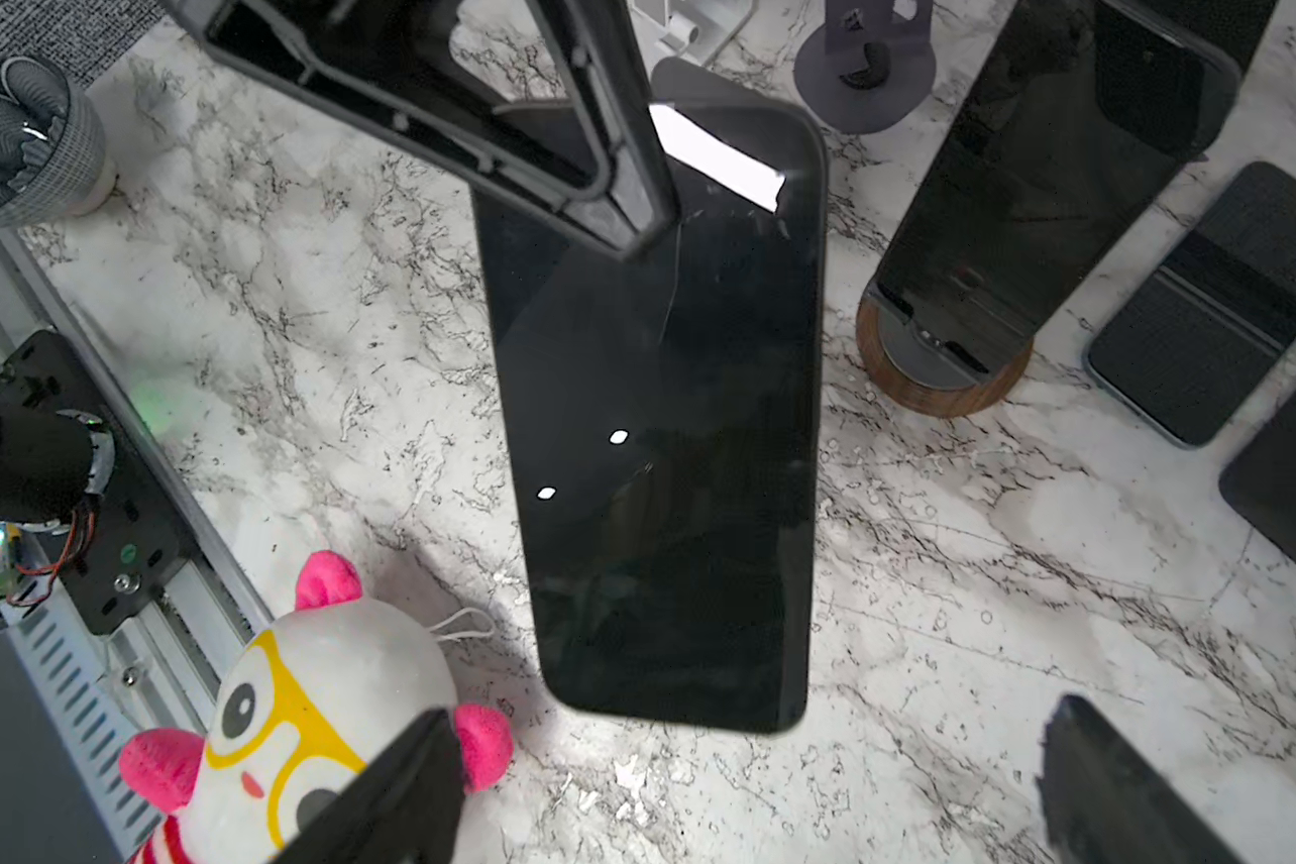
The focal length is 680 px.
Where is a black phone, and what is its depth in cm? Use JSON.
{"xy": [1101, 95], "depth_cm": 21.6}
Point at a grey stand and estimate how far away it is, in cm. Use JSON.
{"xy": [866, 62], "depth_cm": 37.7}
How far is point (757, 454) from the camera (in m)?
0.147
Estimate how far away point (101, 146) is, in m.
0.464
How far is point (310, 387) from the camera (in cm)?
42.5
